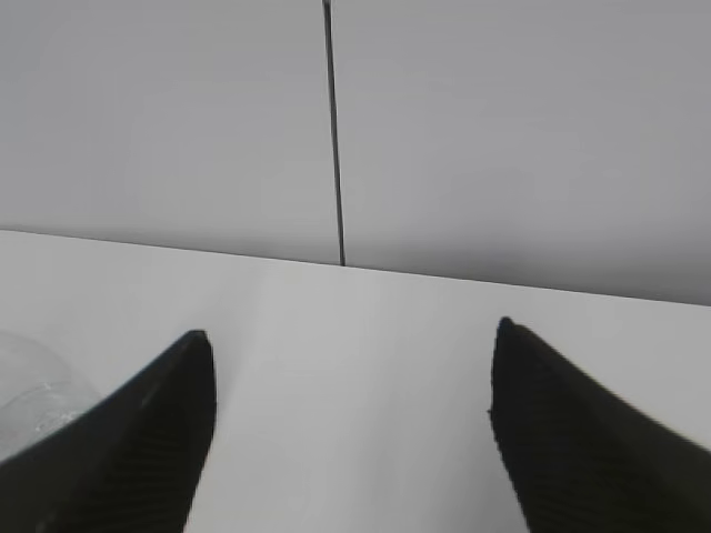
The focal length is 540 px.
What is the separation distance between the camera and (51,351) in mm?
443

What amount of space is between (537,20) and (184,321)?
13.69 inches

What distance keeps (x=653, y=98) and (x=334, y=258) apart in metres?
0.294

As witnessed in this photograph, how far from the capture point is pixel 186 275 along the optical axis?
494 mm

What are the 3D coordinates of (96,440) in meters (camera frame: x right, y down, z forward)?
(-0.036, 0.027, 0.076)

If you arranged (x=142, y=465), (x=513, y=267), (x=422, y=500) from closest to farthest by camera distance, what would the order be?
(x=142, y=465) < (x=422, y=500) < (x=513, y=267)

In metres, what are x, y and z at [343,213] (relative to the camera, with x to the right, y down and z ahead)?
(-0.013, -0.029, 0.485)

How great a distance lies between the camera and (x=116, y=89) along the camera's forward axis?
423 millimetres

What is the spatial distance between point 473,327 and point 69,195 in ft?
1.284

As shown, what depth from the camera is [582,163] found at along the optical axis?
16.32 inches

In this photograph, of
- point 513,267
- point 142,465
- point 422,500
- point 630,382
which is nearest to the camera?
point 142,465

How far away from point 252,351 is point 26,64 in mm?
280

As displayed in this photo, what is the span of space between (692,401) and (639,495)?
391 millimetres

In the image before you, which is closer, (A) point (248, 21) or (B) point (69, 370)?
(A) point (248, 21)

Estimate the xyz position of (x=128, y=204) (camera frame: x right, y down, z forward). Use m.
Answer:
(-0.217, -0.039, 0.517)

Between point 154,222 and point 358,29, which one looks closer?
point 358,29

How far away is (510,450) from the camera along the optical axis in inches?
4.36

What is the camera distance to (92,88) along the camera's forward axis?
42.5cm

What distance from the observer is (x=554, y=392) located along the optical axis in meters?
0.094

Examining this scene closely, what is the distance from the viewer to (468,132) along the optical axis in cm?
40.8

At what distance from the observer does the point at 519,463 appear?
0.348ft

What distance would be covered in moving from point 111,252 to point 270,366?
8.20 inches

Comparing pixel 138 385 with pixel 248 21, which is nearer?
pixel 138 385
